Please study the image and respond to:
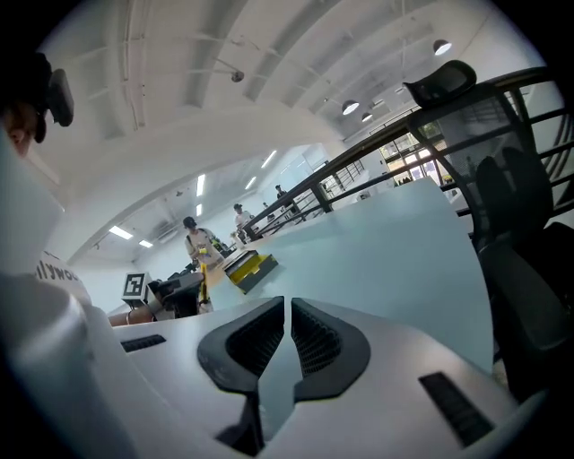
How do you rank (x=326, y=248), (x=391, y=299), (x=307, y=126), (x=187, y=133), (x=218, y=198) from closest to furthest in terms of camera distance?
(x=391, y=299), (x=326, y=248), (x=187, y=133), (x=307, y=126), (x=218, y=198)

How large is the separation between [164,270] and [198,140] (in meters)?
4.756

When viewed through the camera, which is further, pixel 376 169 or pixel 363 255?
pixel 376 169

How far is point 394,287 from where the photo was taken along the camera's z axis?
0.180m

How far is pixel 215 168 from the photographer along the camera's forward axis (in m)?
2.092

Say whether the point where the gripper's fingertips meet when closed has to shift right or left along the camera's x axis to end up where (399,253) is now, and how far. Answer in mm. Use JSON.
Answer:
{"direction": "right", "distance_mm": 232}

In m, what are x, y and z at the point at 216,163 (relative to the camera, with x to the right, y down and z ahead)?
(-1.197, -1.119, 1.970)

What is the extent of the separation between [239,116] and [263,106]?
3.337ft

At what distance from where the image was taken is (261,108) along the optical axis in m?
2.743

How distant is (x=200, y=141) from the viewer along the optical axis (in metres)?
1.802

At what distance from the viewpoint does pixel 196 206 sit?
4758 millimetres

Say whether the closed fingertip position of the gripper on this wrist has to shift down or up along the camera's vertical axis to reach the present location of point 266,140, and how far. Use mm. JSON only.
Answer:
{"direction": "up", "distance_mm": 2110}

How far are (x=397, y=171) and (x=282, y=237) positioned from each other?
2.708ft

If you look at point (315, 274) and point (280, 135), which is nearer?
point (315, 274)

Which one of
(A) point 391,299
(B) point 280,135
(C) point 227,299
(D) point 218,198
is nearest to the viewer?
(A) point 391,299

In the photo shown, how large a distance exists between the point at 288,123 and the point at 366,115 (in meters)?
3.498

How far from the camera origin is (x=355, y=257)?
313 millimetres

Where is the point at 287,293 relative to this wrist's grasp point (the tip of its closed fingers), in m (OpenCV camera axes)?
(0.003, 0.117, 0.242)

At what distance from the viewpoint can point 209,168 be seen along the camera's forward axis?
1.930 meters

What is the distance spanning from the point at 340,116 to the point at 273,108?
3063 millimetres

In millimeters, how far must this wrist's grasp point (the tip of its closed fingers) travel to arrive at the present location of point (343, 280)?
216

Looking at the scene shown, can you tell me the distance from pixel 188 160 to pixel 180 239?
13.686 feet

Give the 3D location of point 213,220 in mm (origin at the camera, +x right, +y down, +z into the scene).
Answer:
(-3097, -448, 5206)

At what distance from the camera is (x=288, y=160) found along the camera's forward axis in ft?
17.952

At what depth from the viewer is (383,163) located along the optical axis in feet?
17.521

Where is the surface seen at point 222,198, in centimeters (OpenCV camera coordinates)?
(-279.6, -137.5, 536.5)

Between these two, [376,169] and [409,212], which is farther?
[376,169]
